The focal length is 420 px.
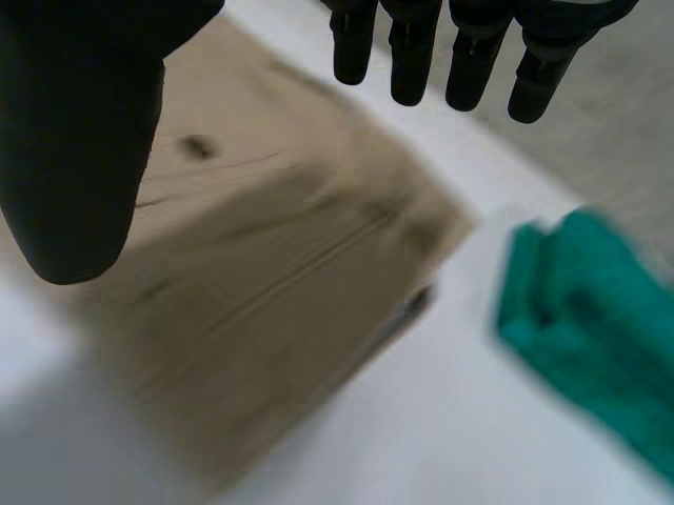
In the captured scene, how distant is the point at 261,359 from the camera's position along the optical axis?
0.174 meters

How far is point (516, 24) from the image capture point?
55.1 centimetres

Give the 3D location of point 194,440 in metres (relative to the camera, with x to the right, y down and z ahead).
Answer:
(-0.048, 0.067, 0.144)

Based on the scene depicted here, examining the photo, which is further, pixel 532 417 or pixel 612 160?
pixel 612 160

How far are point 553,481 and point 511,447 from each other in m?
0.027

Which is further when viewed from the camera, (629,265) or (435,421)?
(629,265)

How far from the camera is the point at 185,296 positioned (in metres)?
0.178

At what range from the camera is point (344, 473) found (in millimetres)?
160

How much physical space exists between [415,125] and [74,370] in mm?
420

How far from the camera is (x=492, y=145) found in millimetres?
581

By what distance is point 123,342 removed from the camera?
0.155 meters

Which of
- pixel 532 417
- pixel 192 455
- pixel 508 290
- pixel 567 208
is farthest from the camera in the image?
pixel 567 208

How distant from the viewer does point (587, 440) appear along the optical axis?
0.244m

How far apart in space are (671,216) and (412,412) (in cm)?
59.0

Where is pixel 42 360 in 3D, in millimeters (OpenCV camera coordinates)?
(-98, 38, 139)

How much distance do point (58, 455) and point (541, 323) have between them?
0.253 metres

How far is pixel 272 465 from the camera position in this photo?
0.494 feet

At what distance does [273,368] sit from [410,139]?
32.5 cm

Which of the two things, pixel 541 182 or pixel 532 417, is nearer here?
pixel 532 417

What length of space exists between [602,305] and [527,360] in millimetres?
55

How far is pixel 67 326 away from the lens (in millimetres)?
150

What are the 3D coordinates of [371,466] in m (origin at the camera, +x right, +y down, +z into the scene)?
(0.015, 0.089, 0.168)

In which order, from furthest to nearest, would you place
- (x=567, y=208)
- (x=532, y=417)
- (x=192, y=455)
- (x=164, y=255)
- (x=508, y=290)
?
(x=567, y=208) > (x=508, y=290) > (x=532, y=417) > (x=164, y=255) > (x=192, y=455)
